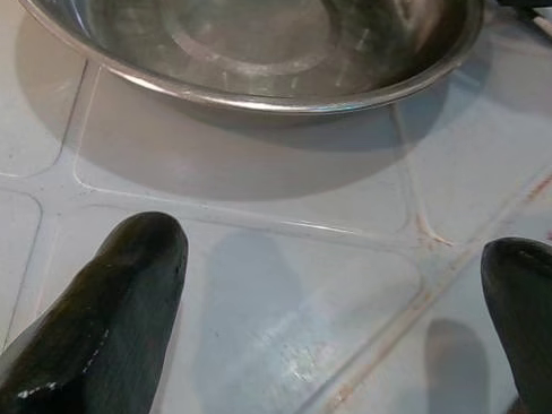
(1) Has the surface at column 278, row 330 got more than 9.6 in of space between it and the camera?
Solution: no
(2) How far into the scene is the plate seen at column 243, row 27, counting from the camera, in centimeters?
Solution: 18.1
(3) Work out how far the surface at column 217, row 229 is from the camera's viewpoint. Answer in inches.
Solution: 5.1
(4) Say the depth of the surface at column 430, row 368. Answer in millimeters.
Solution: 112
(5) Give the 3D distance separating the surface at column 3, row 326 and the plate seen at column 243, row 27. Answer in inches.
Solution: 5.2
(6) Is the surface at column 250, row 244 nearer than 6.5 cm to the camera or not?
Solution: no
